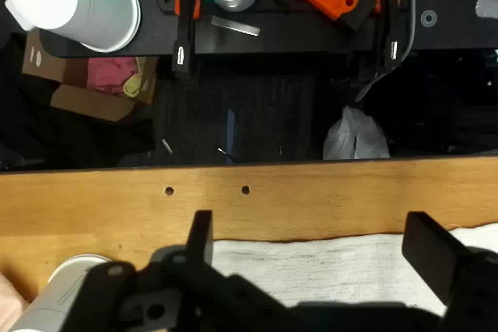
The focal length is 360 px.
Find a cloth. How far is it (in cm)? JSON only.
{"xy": [111, 70], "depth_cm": 116.4}
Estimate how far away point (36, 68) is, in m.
1.10
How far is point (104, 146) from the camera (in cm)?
119.8
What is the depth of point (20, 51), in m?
1.11
